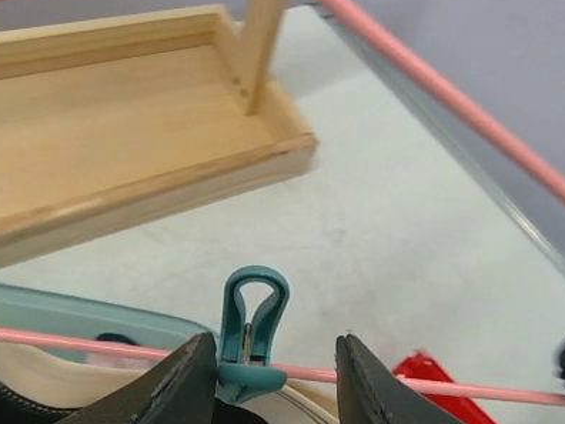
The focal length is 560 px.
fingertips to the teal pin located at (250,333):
18 mm.
